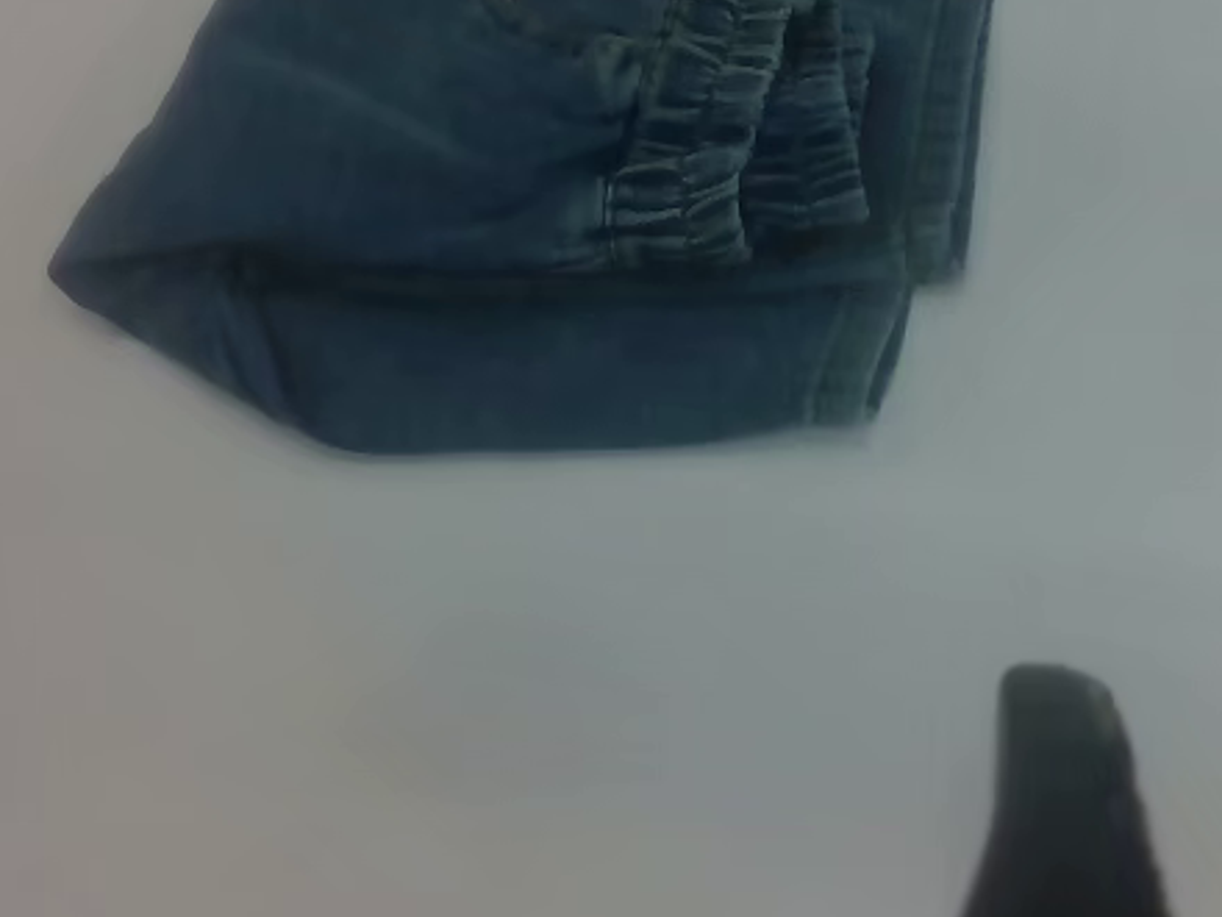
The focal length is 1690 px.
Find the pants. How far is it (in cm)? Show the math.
Location: (429, 204)
Endpoints: (179, 74), (959, 277)
Size in the image = sqrt((959 - 179)**2 + (277 - 74)**2) = 806 px
Real size ~ 27.3 cm
Depth = focal length * real size / size in the image = 1690 * 27.3 / 806 = 57.2 cm
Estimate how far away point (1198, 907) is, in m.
0.45
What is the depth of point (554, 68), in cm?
57.2
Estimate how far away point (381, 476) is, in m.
0.53
